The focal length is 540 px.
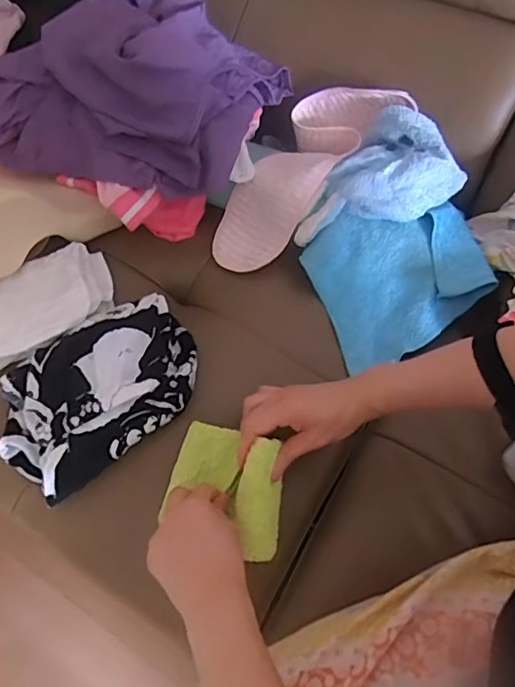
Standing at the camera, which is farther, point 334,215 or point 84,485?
point 334,215

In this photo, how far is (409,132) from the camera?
0.62 metres

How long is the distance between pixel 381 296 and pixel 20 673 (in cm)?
71.5

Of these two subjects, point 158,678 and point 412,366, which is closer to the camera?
point 412,366

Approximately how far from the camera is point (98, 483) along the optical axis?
55.0cm

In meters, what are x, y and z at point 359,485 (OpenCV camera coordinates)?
(0.111, 0.149, 0.596)

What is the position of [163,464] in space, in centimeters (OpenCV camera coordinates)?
(-9.1, 11.7, 56.0)

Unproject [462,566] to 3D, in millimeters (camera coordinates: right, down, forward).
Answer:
(176, 187, 476)

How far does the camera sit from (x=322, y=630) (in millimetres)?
476

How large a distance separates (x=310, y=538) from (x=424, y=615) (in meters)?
0.15

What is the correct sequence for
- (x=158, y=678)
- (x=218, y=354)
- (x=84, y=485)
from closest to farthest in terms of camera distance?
(x=84, y=485) < (x=218, y=354) < (x=158, y=678)

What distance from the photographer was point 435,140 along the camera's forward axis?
606 mm

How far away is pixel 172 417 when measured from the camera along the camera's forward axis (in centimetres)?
56.3

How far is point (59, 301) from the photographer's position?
58.4 cm

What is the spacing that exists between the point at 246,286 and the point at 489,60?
435 millimetres

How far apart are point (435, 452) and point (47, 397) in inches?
15.79

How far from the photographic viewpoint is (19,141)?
63.7cm

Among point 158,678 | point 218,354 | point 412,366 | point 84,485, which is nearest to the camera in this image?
point 412,366

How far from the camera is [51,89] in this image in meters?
0.62

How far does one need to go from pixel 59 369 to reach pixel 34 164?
26.7cm

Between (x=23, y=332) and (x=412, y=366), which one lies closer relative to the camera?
(x=412, y=366)

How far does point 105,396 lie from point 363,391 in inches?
9.68

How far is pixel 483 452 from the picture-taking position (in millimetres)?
574
